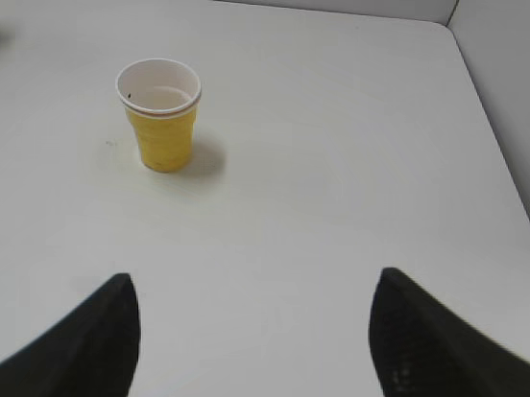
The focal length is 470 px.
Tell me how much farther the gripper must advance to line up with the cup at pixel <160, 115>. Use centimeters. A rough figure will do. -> 28 centimeters.
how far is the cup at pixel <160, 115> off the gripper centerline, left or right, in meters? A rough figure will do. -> Left 0.07 meters.
